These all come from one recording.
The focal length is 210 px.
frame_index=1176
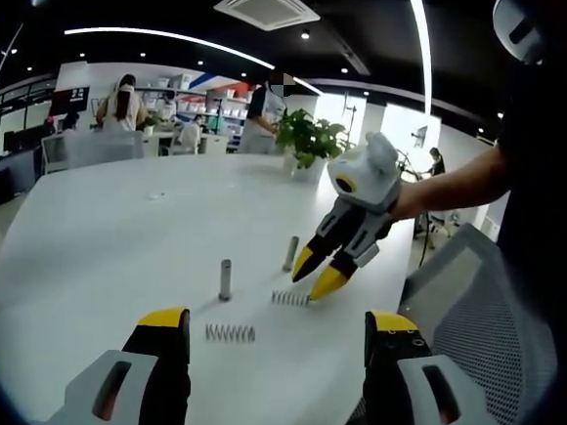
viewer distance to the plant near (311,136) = 0.87 m
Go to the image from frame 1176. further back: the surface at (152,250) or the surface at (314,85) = the surface at (314,85)
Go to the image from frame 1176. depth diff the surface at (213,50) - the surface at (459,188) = 3.62 m
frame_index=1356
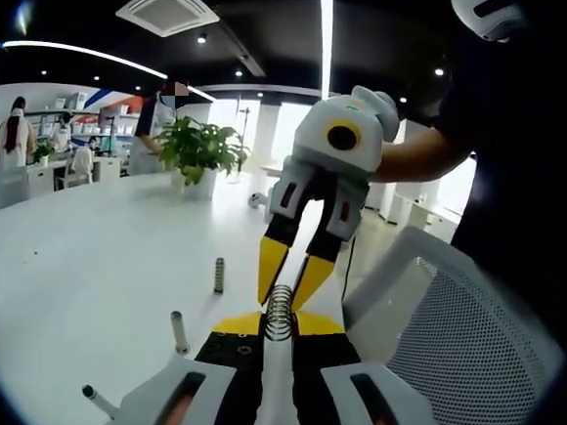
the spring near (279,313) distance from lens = 0.12 m
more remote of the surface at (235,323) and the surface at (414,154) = the surface at (414,154)
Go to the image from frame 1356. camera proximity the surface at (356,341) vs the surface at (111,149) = the surface at (356,341)
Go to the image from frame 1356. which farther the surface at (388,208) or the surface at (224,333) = the surface at (388,208)
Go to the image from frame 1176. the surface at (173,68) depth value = 3.63 m
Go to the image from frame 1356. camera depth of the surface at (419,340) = 0.17 m
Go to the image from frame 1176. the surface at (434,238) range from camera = 2.85 m
